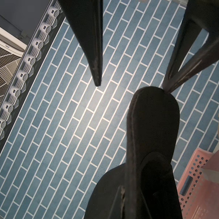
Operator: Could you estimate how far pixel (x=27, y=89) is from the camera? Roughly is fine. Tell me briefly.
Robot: Relative to the camera, pixel (x=27, y=89) sits at a depth of 65 centimetres.
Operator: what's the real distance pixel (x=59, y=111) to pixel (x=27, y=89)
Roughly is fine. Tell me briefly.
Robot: A straight line from pixel (x=59, y=111) to pixel (x=27, y=89) would be 19 centimetres long.
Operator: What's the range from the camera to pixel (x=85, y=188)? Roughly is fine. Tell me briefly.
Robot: The range from the camera to pixel (x=85, y=188) is 54 centimetres.
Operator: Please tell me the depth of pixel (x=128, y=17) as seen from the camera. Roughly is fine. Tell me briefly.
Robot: The distance from the camera to pixel (x=128, y=17) is 55 centimetres.
